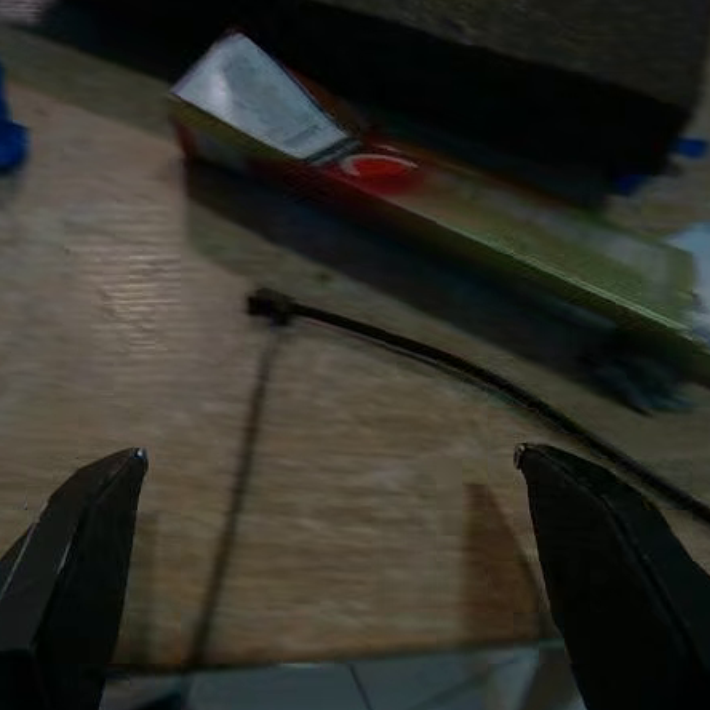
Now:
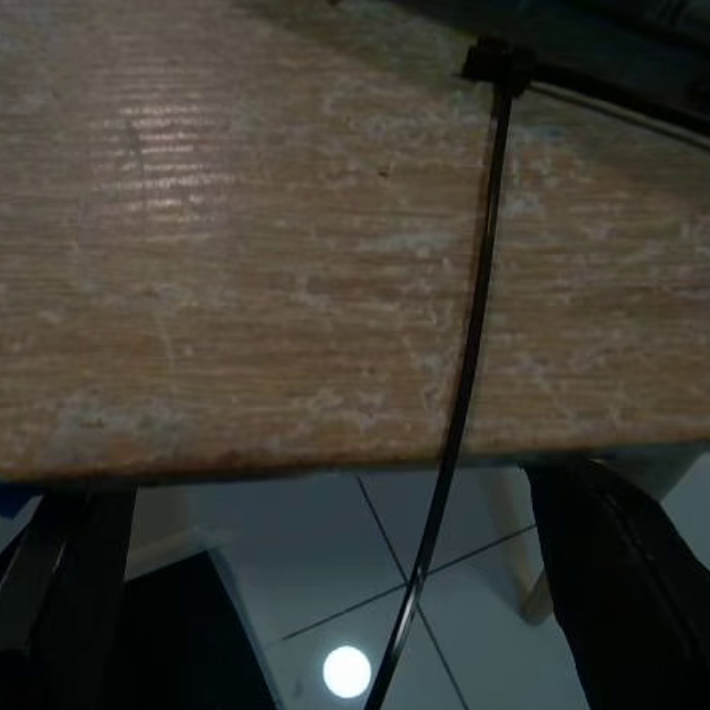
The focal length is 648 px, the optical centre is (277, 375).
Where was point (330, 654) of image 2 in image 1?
out of view
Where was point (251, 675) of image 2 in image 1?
out of view
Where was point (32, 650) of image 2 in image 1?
on the gripper
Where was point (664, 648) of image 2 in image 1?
on the gripper
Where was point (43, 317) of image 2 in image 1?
hidden
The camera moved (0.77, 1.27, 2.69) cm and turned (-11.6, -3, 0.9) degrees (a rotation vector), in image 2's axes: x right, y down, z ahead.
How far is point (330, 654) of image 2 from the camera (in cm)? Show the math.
Same point in image 1: out of view, so can't triangulate
Depth: about 74.3 cm
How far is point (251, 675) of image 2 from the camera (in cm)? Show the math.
Same point in image 1: out of view, so can't triangulate
Depth: about 73.4 cm
